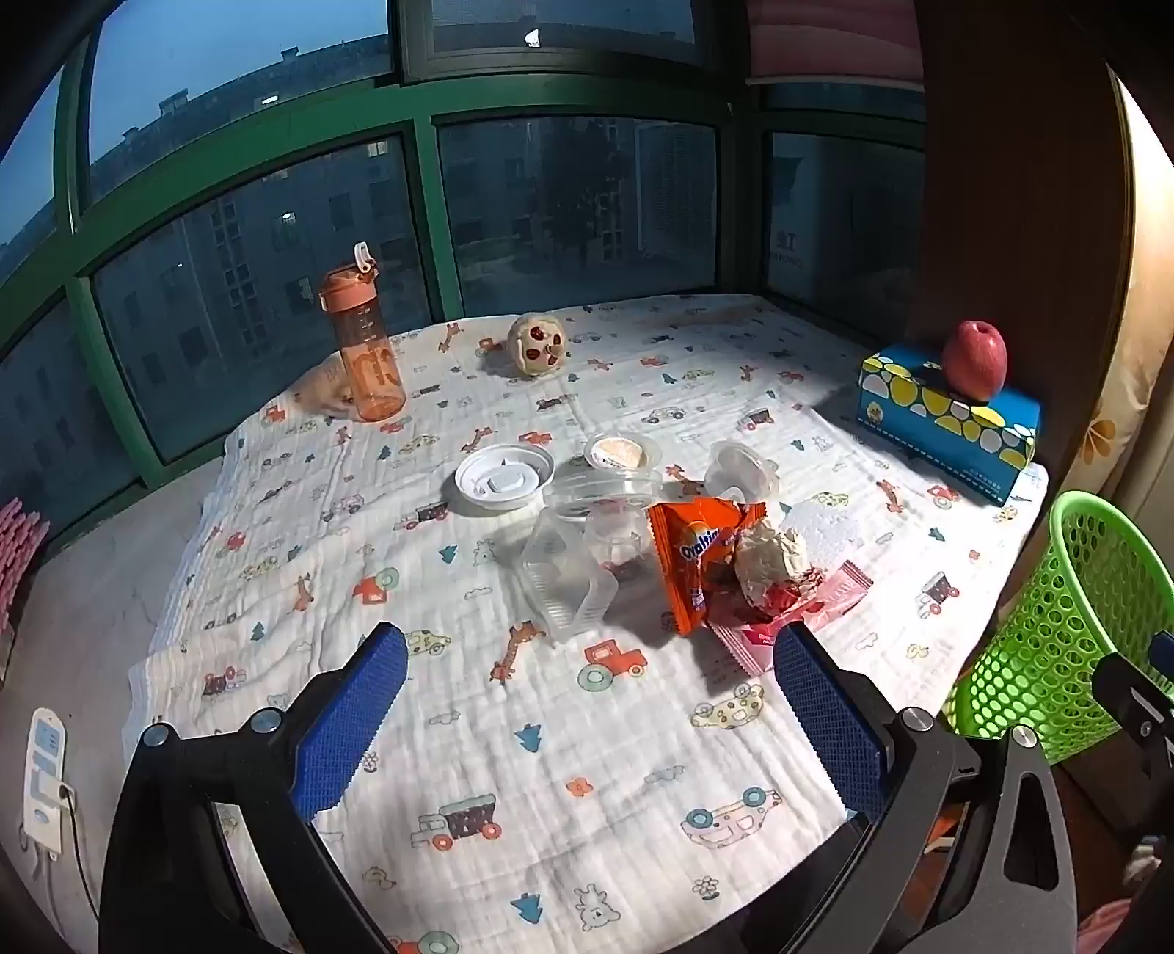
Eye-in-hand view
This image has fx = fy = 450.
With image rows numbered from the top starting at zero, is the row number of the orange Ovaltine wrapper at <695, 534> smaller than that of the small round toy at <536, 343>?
No
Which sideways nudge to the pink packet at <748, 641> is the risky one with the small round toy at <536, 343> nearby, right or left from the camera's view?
Left
